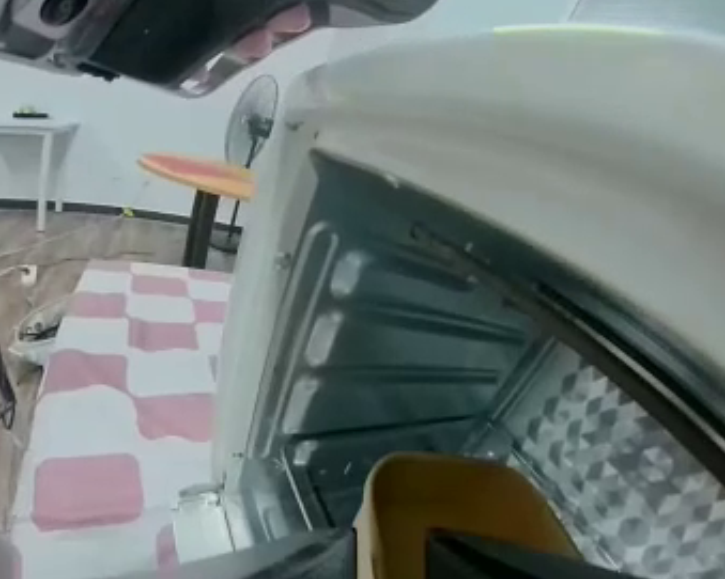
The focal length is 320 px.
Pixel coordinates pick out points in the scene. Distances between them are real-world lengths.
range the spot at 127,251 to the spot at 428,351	2.520 metres.
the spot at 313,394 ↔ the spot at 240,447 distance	0.055 metres.
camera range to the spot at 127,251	2.059 metres.
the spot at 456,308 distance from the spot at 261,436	0.135 metres.
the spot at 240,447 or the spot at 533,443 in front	The spot at 240,447.
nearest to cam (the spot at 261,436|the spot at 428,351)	The spot at 261,436.
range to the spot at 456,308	0.185 metres.
